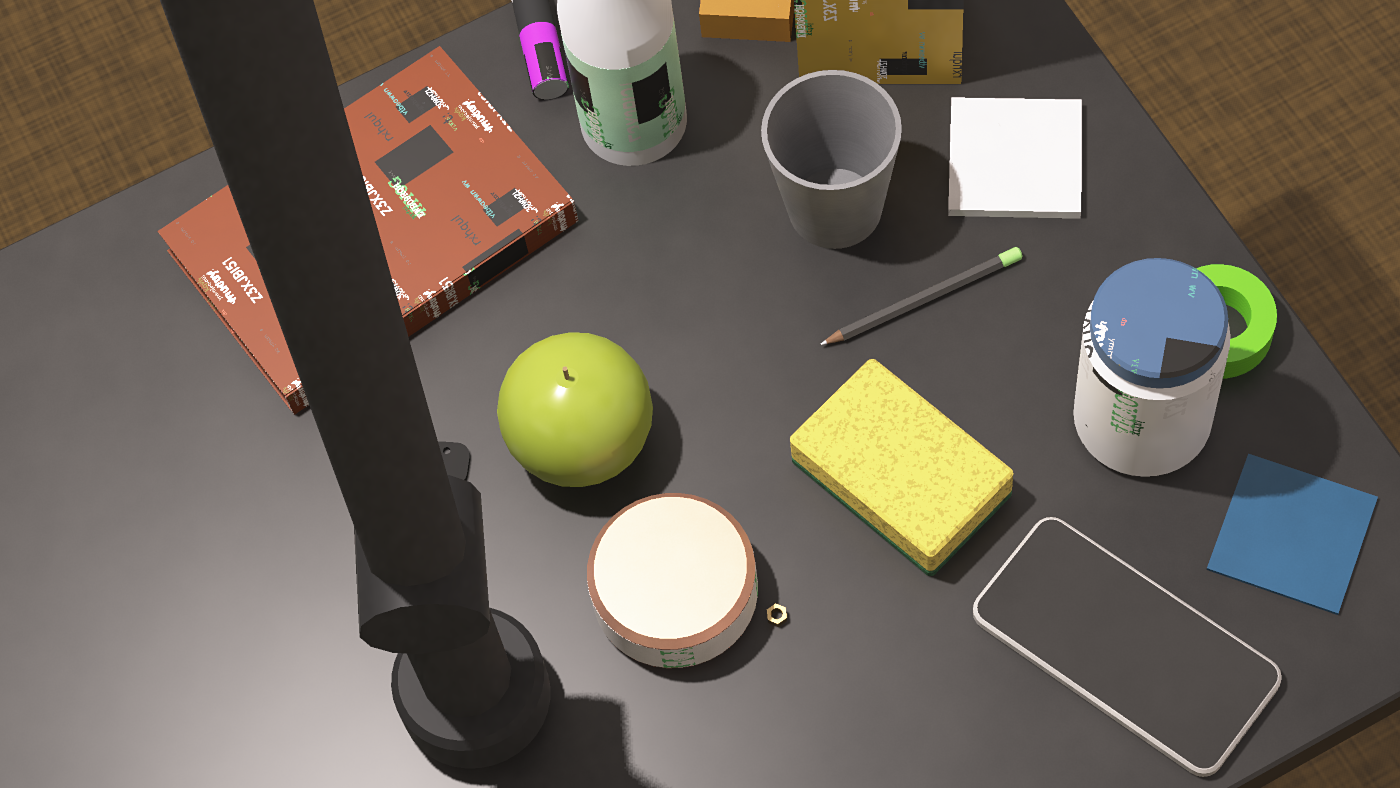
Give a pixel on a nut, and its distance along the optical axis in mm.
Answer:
(776,609), 1403 mm

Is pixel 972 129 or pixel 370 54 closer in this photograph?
pixel 972 129

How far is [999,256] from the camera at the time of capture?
58.30 inches

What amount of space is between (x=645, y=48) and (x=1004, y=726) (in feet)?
1.291

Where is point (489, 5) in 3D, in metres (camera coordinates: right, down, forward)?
(-0.199, -0.367, 2.603)

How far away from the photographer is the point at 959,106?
1523 millimetres

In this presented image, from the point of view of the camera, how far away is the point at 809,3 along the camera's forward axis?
1.473 m

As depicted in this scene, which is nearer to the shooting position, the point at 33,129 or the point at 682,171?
the point at 682,171

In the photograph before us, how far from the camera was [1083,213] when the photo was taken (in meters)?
1.496

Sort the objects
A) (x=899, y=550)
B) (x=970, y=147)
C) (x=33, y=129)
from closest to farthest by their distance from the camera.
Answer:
(x=899, y=550) < (x=970, y=147) < (x=33, y=129)

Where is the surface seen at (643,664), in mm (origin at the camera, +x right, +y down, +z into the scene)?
(-29, 137, 1399)

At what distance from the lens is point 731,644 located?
1.393 m

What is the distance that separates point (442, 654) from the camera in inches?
50.36

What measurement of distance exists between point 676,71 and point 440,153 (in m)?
0.140

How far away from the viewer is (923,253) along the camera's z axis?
58.74 inches

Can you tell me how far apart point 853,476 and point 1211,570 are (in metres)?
0.187

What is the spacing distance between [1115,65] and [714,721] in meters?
1.290

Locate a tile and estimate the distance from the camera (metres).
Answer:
[1015, 158], 1.506 metres

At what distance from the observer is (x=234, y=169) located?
0.897 metres
